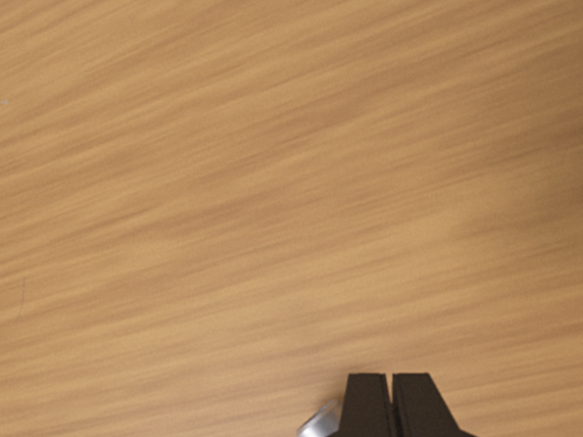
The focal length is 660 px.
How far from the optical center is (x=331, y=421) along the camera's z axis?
0.451 feet

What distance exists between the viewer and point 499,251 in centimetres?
13.3

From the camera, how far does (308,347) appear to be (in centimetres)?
14.9

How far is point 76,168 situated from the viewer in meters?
0.169

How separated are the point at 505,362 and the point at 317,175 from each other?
0.186ft

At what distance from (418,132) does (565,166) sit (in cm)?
3.0

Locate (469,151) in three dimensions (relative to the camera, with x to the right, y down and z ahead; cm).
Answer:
(3.6, -1.4, 13.4)

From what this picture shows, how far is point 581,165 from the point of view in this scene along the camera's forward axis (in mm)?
127

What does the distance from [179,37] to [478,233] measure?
0.082 metres

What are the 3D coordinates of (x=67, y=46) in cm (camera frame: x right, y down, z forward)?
(-5.6, -4.3, 16.7)

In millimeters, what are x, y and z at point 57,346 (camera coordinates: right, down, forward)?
(-62, 34, 175)

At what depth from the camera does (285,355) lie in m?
0.152

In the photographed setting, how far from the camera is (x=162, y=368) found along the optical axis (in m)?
0.164

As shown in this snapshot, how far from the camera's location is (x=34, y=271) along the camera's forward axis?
17.5cm

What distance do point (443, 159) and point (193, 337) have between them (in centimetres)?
7.3

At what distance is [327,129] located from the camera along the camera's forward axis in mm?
144
